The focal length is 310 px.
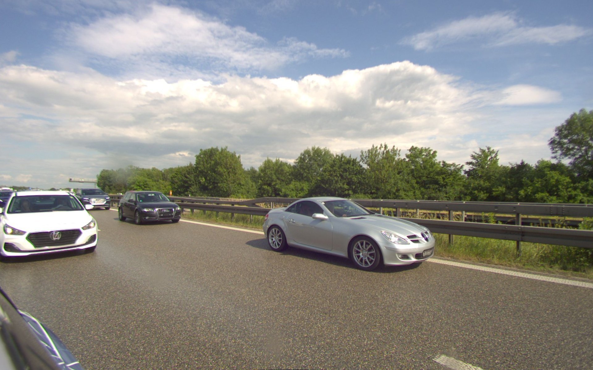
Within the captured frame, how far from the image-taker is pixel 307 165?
49.6 m

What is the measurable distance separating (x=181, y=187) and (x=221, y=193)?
11.8m

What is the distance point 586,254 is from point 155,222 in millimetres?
14007

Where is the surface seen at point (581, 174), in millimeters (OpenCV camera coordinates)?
(23709, -721, 25246)

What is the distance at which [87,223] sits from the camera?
730 centimetres

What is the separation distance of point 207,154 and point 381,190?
46.5 metres

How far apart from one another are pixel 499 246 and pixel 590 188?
2457 cm

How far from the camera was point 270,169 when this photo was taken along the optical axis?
51.5 meters

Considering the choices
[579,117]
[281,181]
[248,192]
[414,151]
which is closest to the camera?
[579,117]

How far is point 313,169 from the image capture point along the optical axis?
4869 centimetres

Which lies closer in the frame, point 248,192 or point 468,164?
point 468,164

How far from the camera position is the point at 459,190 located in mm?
32629

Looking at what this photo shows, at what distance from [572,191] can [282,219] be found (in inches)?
1083

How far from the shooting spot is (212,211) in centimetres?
1455

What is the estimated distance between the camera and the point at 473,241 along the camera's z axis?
7.33 metres

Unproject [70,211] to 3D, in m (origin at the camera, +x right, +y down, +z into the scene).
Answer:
(-5.48, 0.67, 7.63)

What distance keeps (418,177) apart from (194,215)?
96.7 ft

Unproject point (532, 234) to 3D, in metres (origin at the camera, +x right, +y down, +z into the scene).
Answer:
(4.66, 0.95, 5.96)

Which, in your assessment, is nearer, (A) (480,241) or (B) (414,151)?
(A) (480,241)

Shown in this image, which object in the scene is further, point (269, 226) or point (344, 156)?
point (344, 156)

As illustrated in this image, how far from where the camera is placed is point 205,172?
70393 millimetres

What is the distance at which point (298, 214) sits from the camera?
6.54 metres

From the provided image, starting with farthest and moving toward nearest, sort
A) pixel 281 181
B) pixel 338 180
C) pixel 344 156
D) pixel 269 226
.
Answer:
pixel 281 181, pixel 344 156, pixel 338 180, pixel 269 226
